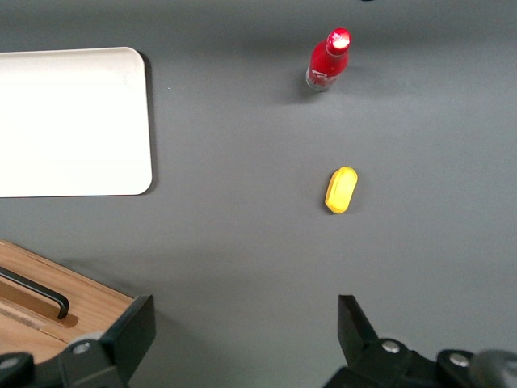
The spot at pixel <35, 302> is 5.1 inches above the tabletop.
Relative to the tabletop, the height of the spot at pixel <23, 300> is 5.3 inches.
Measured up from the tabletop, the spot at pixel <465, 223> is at 0.0 inches.
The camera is 22.8 inches above the tabletop.
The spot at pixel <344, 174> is 1.5 inches above the tabletop.
